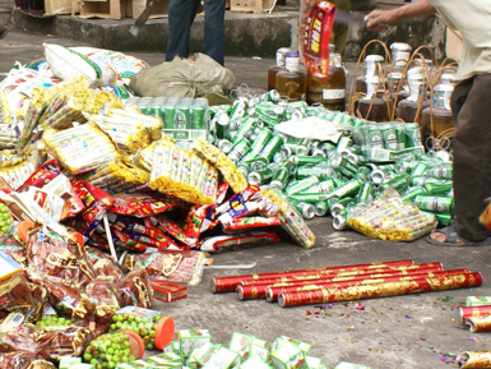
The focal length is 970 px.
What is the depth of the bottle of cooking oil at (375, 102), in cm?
693.0
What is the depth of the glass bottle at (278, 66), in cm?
762.5
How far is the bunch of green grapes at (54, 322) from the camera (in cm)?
371.3
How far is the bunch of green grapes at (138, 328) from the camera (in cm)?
369.1
